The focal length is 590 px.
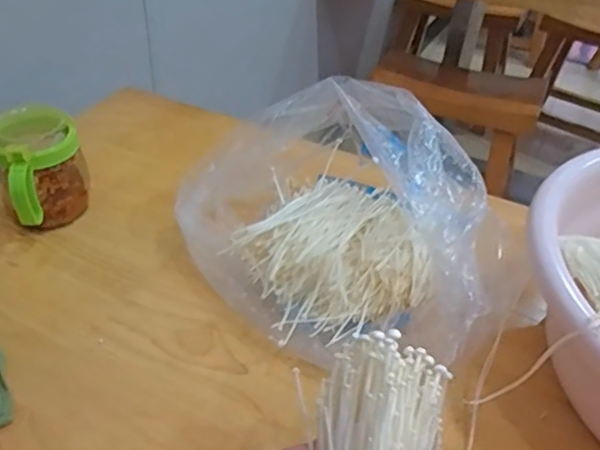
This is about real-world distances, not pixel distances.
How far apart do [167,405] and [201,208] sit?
20.0cm

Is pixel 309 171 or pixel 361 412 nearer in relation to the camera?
pixel 361 412

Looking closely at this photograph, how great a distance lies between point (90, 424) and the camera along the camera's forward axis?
0.415 m

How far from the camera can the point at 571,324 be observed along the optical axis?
36.0 centimetres

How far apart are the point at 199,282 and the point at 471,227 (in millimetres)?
244

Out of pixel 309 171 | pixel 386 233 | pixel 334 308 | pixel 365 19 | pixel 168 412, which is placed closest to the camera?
pixel 168 412

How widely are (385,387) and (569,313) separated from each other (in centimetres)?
13.6

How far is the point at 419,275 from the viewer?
1.657ft

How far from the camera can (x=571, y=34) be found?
2.315m

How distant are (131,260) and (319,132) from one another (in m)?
0.223

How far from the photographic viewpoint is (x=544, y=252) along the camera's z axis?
0.410 metres

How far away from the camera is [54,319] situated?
1.574ft

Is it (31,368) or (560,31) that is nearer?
(31,368)

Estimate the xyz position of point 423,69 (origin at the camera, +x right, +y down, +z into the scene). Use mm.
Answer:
(400, -506, 1949)

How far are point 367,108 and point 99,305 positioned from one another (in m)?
0.295

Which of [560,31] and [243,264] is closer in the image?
[243,264]

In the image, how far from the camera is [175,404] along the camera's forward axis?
437 mm

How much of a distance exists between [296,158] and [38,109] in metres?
0.259

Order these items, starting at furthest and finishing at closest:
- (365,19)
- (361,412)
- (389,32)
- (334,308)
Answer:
(389,32)
(365,19)
(334,308)
(361,412)

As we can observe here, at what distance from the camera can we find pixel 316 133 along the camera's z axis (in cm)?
59.0

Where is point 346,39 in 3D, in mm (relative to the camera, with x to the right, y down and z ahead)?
(171, -685, 2193)

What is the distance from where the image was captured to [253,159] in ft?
1.874

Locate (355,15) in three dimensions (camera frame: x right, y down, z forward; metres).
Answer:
(0.195, -0.744, 2.116)
